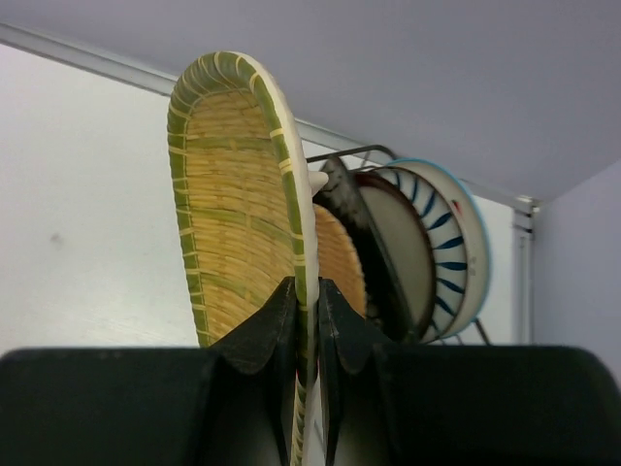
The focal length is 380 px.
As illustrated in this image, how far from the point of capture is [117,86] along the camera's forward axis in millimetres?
564

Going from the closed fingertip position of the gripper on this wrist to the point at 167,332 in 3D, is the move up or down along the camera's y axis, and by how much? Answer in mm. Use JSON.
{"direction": "down", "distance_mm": 98}

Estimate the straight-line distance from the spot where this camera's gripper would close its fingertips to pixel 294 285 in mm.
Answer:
15

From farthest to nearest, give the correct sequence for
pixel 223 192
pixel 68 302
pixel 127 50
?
pixel 127 50
pixel 68 302
pixel 223 192

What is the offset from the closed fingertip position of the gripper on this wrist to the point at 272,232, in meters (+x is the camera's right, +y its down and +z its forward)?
(-0.017, -0.020, 0.041)

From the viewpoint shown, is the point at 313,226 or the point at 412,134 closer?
the point at 313,226

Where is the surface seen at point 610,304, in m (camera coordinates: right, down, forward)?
(0.379, 0.091, 0.471)

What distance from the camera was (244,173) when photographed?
0.197 meters

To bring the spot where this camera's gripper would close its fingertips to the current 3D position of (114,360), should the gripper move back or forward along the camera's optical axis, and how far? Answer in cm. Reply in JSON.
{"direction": "back", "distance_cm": 11.6}

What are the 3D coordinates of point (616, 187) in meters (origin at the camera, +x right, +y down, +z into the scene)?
(0.422, -0.059, 0.515)

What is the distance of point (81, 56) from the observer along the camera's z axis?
0.577m

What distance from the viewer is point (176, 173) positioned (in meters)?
0.231

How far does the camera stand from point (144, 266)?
0.472m

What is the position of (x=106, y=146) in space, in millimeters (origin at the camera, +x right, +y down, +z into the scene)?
(-277, -118, 524)

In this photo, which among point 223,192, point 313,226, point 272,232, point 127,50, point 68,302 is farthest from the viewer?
point 127,50

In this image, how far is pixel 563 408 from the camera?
0.098 feet

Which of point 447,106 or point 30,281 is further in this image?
point 447,106

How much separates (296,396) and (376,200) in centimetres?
28.3

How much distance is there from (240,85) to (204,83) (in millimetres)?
29

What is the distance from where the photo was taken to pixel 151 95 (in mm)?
569

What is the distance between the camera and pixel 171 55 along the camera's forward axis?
56.1 centimetres

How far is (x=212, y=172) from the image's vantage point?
0.214 metres

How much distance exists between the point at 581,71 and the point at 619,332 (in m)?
0.307

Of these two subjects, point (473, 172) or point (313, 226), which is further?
point (473, 172)

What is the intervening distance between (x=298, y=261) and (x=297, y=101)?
50.2 cm

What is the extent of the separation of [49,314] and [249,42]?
414 millimetres

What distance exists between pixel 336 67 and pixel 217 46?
0.548 ft
